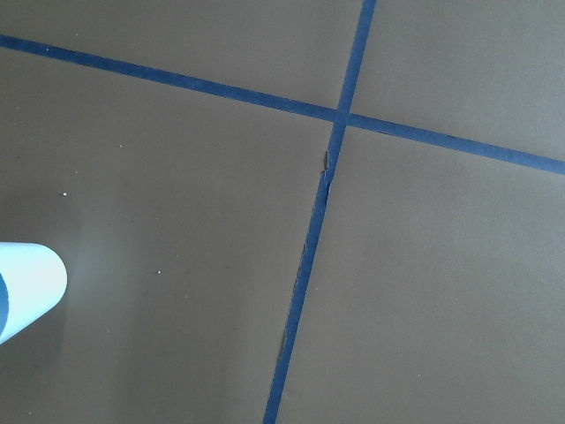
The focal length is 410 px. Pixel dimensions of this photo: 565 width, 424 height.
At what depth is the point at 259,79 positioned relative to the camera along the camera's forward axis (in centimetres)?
32.9

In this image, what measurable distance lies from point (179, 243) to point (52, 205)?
0.360ft

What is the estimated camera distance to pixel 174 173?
1.093ft

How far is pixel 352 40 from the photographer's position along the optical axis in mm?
326

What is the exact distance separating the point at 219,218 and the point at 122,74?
0.14 metres

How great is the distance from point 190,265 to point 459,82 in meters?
0.26

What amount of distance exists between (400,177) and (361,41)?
0.11m

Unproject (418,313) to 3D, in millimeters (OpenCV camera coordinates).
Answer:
(109, 83, 333)

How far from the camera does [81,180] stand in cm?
33.5

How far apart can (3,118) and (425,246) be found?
14.19 inches

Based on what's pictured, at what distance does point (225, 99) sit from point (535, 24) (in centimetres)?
25.4

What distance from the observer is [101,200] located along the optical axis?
335mm

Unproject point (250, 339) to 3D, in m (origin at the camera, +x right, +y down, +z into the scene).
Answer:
(-0.027, 0.106, 0.336)

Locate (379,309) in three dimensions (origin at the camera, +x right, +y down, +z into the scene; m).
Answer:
(0.078, 0.081, 0.333)

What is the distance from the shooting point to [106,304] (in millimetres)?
338

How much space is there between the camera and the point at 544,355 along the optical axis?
0.33 m

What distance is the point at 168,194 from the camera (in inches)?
13.14

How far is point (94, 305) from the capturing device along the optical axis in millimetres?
338
